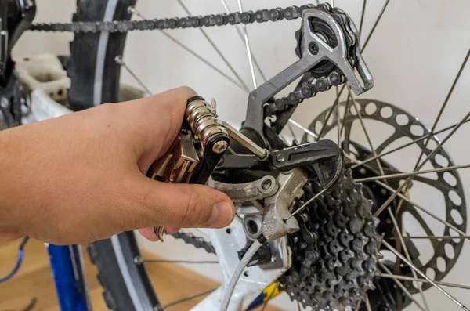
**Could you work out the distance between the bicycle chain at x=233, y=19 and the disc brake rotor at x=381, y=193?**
Looks like 17.0 centimetres.

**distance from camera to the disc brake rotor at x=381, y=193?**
I'd say 55.8 centimetres.

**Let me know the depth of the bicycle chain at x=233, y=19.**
Approximately 54.3 centimetres.

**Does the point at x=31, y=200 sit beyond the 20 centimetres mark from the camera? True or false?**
True

